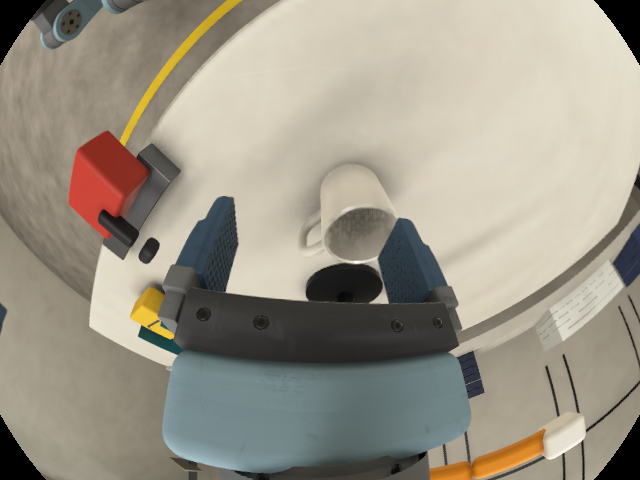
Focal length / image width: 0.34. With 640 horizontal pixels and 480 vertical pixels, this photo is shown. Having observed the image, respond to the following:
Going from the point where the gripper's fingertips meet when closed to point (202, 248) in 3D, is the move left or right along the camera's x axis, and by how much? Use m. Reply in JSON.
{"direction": "left", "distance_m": 0.045}

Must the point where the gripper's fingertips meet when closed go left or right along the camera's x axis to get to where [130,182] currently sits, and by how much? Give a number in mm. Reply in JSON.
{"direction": "left", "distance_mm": 168}

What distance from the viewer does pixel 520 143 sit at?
0.18m

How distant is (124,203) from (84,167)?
0.06 m

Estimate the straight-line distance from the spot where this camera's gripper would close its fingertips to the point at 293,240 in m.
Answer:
0.15

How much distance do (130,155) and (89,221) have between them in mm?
91

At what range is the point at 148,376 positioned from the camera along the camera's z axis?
262.5 centimetres

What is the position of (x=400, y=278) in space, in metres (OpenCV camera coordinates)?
(0.044, 0.021, 0.114)

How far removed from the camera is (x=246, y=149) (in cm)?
19.3

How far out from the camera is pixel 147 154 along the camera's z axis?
0.16 meters

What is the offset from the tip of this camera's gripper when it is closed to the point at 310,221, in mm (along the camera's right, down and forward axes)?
(-7, -14, 100)

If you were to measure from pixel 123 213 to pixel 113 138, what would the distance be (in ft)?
0.26

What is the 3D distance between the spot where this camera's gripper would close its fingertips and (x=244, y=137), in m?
0.13

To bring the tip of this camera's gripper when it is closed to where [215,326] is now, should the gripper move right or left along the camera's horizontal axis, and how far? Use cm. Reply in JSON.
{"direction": "left", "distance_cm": 2.7}

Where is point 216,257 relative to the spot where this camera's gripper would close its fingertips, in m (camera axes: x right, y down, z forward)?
(-0.043, 0.013, -0.041)

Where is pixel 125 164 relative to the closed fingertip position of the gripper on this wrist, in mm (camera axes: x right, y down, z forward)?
(-179, -65, 8)

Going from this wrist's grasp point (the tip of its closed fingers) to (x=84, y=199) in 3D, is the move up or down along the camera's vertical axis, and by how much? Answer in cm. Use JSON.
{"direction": "up", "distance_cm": 3.5}

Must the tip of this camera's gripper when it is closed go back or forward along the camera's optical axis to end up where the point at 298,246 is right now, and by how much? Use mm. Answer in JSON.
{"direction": "forward", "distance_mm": 84}

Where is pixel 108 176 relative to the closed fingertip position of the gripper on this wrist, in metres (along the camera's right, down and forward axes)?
(-0.179, -0.049, -0.011)

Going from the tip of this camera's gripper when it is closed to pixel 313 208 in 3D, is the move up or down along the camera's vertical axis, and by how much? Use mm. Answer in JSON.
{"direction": "up", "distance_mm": 30}
